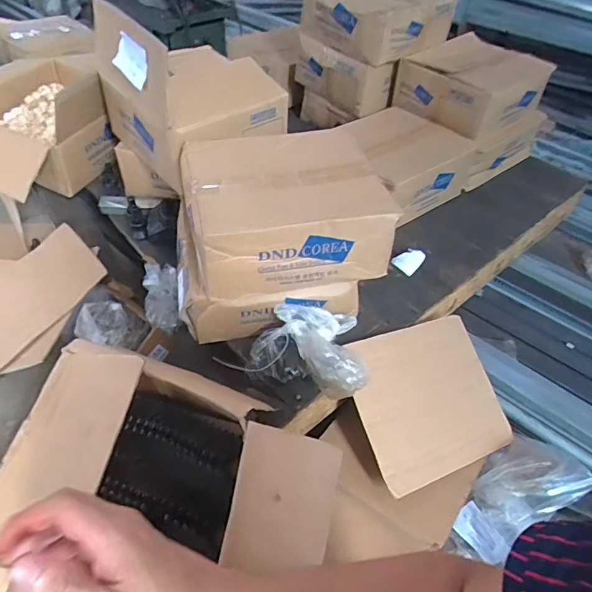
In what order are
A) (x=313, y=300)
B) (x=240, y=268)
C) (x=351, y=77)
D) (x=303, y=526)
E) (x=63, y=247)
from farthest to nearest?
(x=351, y=77) > (x=63, y=247) > (x=313, y=300) > (x=240, y=268) > (x=303, y=526)

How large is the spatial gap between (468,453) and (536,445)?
138 mm

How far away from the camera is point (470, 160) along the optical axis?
3.838 feet

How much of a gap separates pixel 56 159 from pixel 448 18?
1078 millimetres

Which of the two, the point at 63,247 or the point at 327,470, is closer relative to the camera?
the point at 327,470

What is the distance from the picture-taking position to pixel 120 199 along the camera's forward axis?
1.064 m

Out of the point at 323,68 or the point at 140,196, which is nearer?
the point at 140,196

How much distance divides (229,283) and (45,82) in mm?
956

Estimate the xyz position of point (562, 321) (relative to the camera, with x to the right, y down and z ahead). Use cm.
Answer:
(63.1, 6.0, 108.5)

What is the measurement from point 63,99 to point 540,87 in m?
1.190

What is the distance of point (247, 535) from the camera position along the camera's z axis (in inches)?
21.92

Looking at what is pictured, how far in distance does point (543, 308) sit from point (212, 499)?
90.7 centimetres

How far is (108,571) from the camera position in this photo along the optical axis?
28.7cm

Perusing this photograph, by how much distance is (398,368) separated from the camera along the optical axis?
84.7 centimetres

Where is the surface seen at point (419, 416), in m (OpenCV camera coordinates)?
(0.224, 0.220, 0.832)

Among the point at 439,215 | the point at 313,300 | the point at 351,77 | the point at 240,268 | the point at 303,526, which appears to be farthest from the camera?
the point at 351,77

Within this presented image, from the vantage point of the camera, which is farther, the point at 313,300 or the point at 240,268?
the point at 313,300

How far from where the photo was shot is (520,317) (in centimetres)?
110.0

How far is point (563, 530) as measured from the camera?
270mm

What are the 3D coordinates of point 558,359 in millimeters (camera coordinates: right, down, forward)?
(586, 142, 1025)

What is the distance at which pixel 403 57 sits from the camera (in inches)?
51.06

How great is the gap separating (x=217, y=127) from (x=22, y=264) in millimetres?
553

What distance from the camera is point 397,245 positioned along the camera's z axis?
1.104 m
